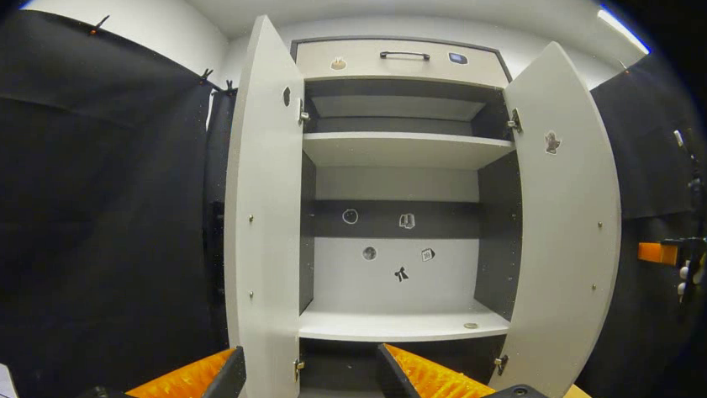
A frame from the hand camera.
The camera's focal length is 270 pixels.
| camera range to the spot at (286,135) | 41.2 cm |
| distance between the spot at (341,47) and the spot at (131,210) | 83.1 cm |
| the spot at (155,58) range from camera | 69.3 cm |
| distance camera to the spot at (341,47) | 53.5 cm |
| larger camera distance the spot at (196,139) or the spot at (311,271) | the spot at (196,139) |
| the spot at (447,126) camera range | 74.6 cm |
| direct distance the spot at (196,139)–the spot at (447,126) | 95.8 cm |
